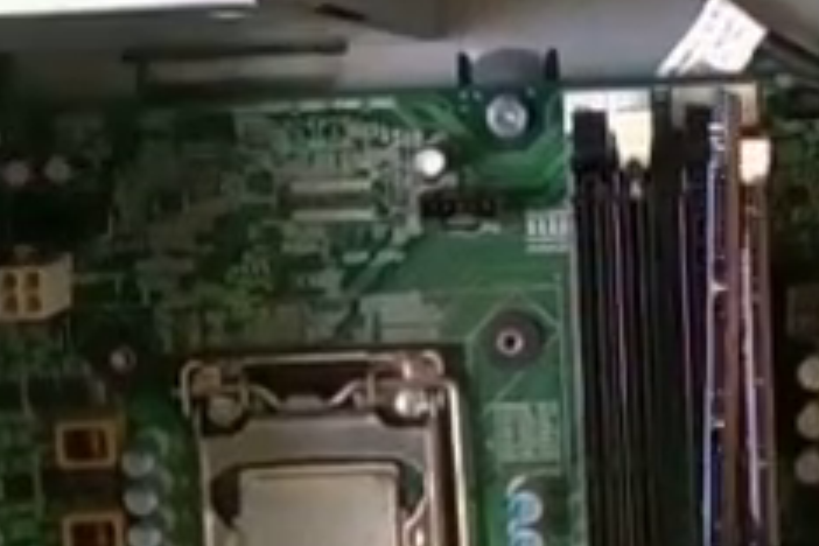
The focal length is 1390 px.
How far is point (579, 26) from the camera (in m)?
0.27
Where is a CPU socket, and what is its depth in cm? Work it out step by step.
Location: (337, 523)
Edges: (203, 541), (468, 511)
Span in the image = √((468 - 203)² + (541 - 511)²) = 267 px
True span ≈ 5.1 cm
Depth = focal length · true span / span in the image = 1390 · 5.1 / 267 = 26.6 cm
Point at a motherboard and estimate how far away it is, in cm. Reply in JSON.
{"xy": [117, 442], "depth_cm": 26.6}
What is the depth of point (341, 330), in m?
0.27
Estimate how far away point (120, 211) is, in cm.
26.5
